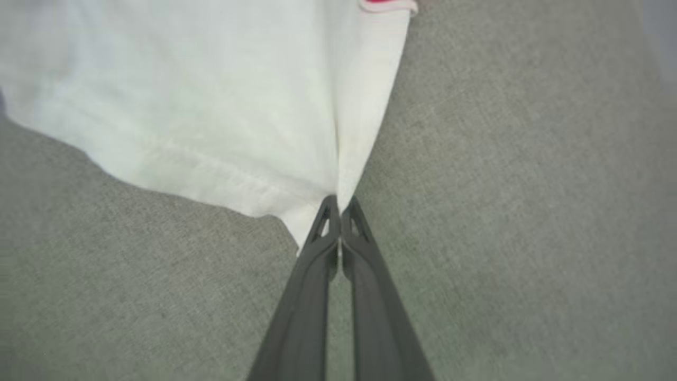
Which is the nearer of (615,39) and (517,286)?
(517,286)

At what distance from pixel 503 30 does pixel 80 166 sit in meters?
0.223

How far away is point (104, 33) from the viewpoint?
0.110 metres

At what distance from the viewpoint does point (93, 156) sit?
11.2 cm

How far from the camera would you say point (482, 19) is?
0.135 metres

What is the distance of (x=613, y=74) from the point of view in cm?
15.4

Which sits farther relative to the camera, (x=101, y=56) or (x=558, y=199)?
(x=558, y=199)

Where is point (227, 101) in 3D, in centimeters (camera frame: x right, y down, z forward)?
(-5.0, -3.9, 11.7)

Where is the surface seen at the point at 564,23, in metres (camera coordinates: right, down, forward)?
(0.136, -0.098, 0.146)

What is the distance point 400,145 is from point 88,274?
0.160 meters

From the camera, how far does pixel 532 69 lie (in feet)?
0.459

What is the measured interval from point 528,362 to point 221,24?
239 millimetres

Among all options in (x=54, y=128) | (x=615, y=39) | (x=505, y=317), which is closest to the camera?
(x=54, y=128)

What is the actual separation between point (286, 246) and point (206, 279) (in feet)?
0.132

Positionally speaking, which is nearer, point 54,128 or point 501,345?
point 54,128

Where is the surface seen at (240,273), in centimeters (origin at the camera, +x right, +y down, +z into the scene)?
(-4.5, 4.0, 12.0)

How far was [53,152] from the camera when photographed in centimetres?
11.2

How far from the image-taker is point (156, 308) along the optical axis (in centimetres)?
11.7

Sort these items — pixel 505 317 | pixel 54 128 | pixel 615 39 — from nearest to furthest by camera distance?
pixel 54 128
pixel 505 317
pixel 615 39

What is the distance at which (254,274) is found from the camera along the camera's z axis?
120 millimetres

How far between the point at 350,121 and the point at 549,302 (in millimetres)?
151

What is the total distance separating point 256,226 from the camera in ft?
0.392

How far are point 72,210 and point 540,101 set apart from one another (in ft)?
0.800
